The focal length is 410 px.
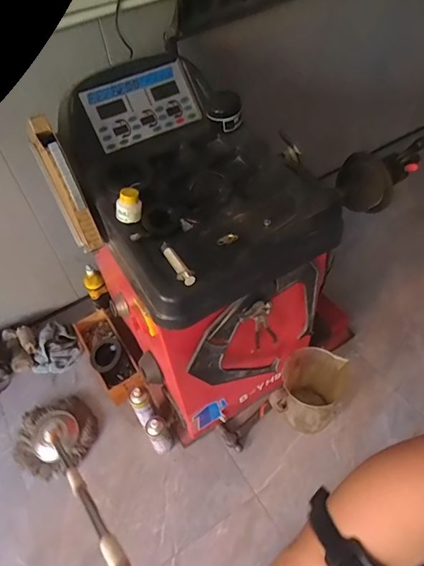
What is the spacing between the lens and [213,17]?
56.78 inches

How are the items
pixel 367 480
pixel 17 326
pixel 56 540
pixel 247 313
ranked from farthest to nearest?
pixel 17 326 → pixel 56 540 → pixel 247 313 → pixel 367 480

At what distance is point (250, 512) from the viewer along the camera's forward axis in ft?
3.846

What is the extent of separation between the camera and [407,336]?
1.545 metres

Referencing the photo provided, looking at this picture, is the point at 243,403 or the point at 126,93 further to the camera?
the point at 243,403

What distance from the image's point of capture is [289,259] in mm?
876

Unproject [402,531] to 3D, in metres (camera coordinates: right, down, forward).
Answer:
(0.147, 0.191, 0.318)

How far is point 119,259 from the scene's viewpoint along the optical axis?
0.911 meters

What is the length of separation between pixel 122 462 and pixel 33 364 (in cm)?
48.4

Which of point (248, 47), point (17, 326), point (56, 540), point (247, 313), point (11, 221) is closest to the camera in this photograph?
point (247, 313)

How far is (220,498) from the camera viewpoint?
1.201m

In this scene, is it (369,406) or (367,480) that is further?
(369,406)

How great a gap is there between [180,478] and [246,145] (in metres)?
0.975

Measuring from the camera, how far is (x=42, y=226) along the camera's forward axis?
1.412 m

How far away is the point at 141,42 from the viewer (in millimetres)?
1160

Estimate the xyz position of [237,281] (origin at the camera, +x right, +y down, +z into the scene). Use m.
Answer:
(0.049, -0.003, 0.801)

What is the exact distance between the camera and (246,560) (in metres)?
1.113

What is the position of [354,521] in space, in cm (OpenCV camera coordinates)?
(11.5, 19.3, 33.5)

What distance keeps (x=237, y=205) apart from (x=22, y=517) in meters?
1.074

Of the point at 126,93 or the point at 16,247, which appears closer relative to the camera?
the point at 126,93

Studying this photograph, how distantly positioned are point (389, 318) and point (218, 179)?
3.385 feet

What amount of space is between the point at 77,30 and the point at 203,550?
145.7 cm

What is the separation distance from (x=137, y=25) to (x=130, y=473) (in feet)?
4.300
